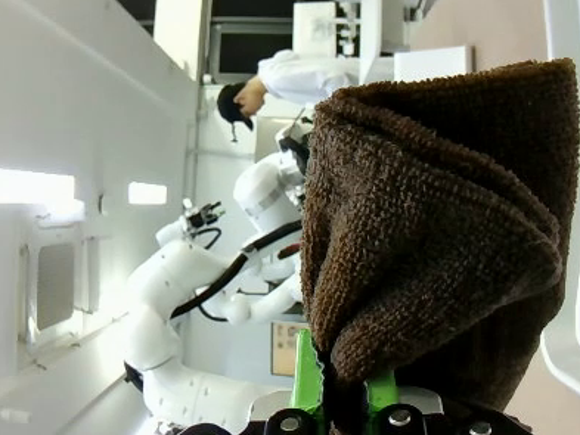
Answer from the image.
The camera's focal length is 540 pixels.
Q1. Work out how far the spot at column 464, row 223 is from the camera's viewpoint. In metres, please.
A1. 0.109

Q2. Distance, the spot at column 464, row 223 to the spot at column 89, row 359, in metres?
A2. 3.786

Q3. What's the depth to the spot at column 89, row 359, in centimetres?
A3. 347.7

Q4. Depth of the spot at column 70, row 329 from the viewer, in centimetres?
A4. 323.7

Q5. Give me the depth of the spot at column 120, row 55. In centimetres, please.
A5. 377.3

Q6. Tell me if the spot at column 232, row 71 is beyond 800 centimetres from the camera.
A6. No.

